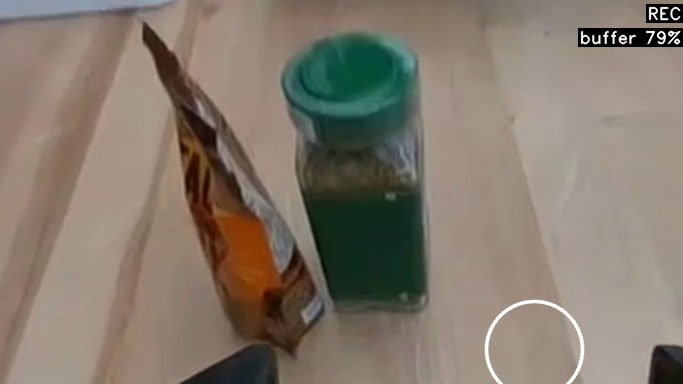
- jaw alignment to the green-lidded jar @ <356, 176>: 3 centimeters left, 0 centimeters up
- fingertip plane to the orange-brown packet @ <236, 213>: 10 centimeters
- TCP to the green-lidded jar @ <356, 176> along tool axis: 12 centimeters
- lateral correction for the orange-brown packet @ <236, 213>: left
